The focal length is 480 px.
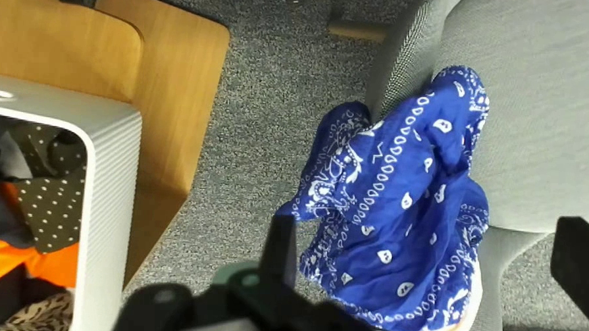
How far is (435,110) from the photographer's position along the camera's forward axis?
1.327 feet

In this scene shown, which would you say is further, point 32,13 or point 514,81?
point 514,81

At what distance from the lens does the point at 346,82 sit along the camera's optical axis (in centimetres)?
123.0

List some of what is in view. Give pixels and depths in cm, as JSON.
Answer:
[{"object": "chair", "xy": [563, 97], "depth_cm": 70.6}]

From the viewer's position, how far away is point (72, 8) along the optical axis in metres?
0.541

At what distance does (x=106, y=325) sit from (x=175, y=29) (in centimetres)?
76.4

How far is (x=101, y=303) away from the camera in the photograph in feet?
1.790

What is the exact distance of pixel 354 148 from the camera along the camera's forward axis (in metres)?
0.407

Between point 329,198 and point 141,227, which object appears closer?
point 329,198

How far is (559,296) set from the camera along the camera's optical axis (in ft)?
4.422

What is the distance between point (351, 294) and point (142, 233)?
708 mm

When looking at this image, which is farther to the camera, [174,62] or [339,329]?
[174,62]

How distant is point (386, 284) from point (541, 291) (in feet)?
3.733

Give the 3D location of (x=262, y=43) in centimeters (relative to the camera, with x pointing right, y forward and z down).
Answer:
(-7.8, 121.0, -30.3)

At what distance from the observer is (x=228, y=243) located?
134.5 centimetres

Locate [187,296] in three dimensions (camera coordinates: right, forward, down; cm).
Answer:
(-2.4, 11.0, 2.9)

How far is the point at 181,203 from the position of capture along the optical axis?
1.217 meters
